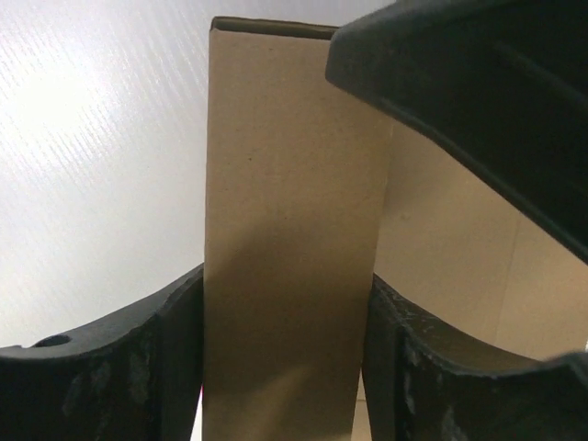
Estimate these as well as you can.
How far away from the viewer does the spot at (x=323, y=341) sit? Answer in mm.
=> 116mm.
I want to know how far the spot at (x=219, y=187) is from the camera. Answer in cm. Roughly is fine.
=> 11cm.
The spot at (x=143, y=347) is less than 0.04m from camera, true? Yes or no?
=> No.
